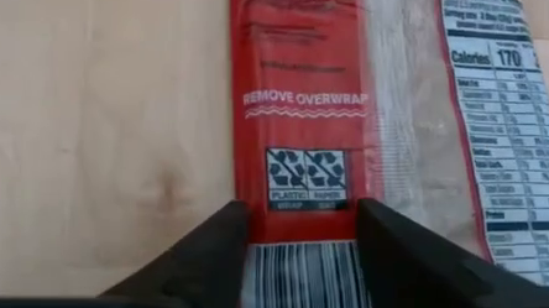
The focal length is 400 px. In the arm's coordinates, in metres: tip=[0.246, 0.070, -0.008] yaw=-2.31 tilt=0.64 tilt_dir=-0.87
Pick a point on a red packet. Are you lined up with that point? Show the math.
Red packet: at (306, 140)
Spot straight below the gripper: (299, 214)
Gap right in the picture ≈ 0.000 m
Gap up in the picture ≈ 0.019 m
Picture right, in the arm's axes = (cos(yaw), sin(yaw)) = (cos(-2.31), sin(-2.31)) = (-0.674, -0.739)
Picture up, in the arm's axes = (-sin(yaw), cos(yaw)) = (0.739, -0.674)
Move = gap right · picture right + gap up · picture up = 0.000 · (-0.674, -0.739) + 0.019 · (0.739, -0.674) = (0.014, -0.013) m
Goal = tip + move = (0.246, 0.070) + (0.014, -0.013) = (0.260, 0.057) m
Length of the move = √(0.014² + (-0.013)²) = 0.019 m
Lined up (within 0.02 m)? 0.019 < 0.02, so yes
